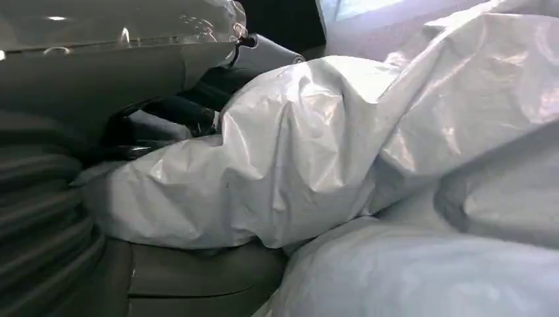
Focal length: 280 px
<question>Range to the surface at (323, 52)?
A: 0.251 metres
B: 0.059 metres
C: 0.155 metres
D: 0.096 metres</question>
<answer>A</answer>
